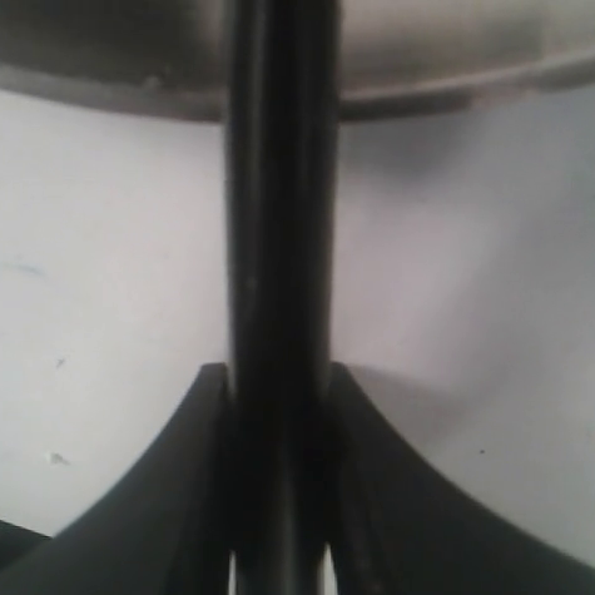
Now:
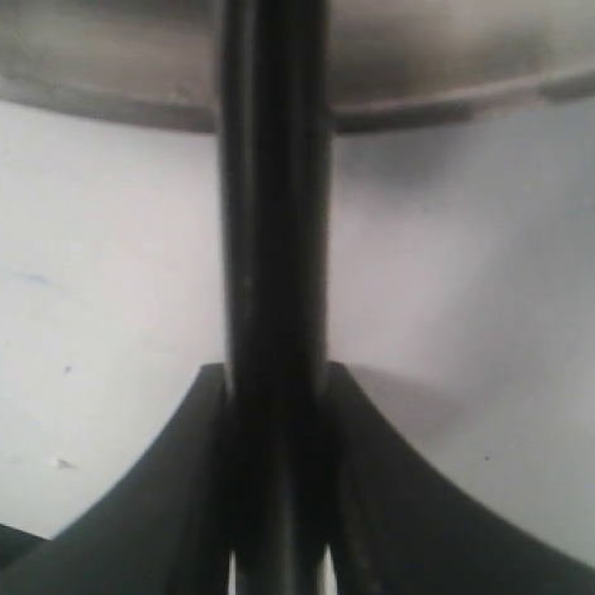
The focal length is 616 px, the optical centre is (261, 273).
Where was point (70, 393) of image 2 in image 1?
[61, 389]
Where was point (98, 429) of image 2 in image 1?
[89, 425]
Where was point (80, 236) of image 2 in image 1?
[73, 226]
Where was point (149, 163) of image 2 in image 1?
[145, 151]
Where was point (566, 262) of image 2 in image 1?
[570, 258]
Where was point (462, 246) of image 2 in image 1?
[465, 240]
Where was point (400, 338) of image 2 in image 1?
[399, 335]
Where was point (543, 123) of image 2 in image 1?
[550, 114]
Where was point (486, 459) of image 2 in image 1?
[484, 458]
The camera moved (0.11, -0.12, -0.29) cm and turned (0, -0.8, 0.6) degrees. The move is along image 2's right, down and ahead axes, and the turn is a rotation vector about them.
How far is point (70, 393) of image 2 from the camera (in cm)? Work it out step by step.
Match in image 1: (61, 389)
Lens distortion: small
With the camera's turn undone = (61, 389) rotated by (0, 0.8, -0.6) degrees = (72, 391)
Disparity in x = 72 - 70 = 2 px, too small to triangulate
Estimated depth ≈ 14.7 cm
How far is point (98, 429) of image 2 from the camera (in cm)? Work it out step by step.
Match in image 1: (89, 425)
Lens distortion: small
With the camera's turn undone = (89, 425) rotated by (0, 0.8, -0.6) degrees = (100, 426)
Disparity in y = 426 - 429 = -3 px, too small to triangulate
Estimated depth ≈ 15.3 cm
